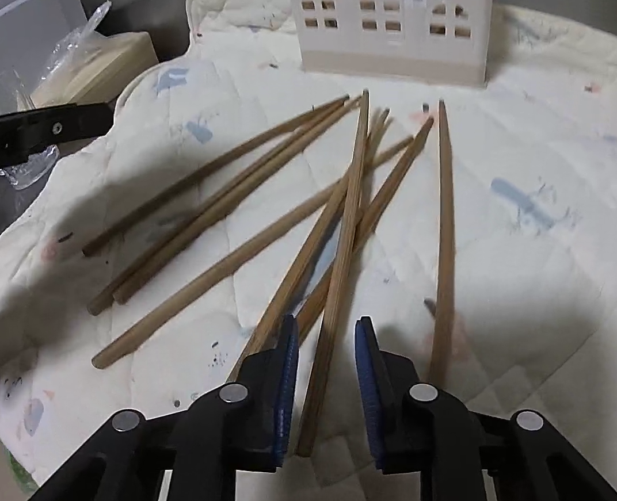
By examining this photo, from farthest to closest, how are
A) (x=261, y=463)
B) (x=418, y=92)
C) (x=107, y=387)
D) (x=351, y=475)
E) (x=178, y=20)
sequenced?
(x=178, y=20) → (x=418, y=92) → (x=107, y=387) → (x=351, y=475) → (x=261, y=463)

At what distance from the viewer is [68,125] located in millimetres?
141

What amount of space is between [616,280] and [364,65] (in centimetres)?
28.0

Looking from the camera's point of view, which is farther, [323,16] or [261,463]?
[323,16]

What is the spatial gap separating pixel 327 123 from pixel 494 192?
0.437 feet

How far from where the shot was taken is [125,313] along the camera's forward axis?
6.81 inches

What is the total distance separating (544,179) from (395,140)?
4.18 inches

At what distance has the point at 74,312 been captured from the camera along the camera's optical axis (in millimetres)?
179

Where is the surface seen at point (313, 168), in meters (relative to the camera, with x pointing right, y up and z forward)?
(0.003, 0.054, 0.228)

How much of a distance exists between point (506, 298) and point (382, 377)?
95 mm

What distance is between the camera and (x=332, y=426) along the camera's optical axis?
0.124 metres

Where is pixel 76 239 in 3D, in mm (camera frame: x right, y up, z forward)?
(-172, 7, 221)

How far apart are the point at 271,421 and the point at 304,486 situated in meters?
0.063

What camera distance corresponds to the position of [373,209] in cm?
18.9

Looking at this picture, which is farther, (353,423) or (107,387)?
(107,387)

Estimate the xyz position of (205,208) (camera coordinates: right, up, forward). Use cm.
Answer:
(-6.5, 2.6, 21.5)

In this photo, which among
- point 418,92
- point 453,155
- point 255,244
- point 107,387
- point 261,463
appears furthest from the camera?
point 418,92

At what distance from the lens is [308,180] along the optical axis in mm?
220

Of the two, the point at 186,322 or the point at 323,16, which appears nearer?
the point at 186,322

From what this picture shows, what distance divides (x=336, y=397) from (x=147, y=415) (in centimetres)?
8.5

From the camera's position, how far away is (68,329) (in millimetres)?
171

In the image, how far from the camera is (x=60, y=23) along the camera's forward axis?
1.271 feet

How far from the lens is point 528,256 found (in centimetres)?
15.6
